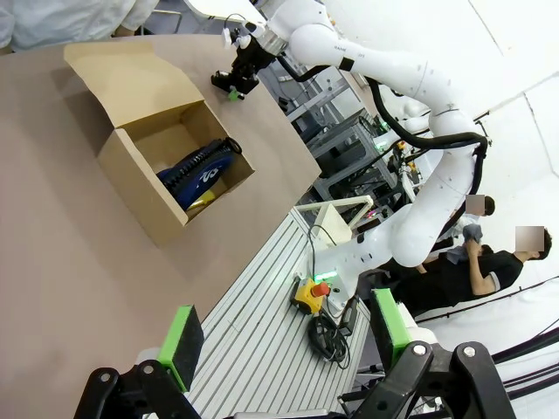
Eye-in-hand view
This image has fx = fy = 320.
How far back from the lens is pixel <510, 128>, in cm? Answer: about 331.1 cm
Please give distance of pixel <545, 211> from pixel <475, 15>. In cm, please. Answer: about 254.3 cm
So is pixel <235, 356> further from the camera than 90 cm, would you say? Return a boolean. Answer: false
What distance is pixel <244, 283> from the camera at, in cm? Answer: about 77.9 cm
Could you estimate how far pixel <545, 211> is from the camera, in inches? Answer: about 112.5 in
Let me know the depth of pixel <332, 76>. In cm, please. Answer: about 362.5 cm
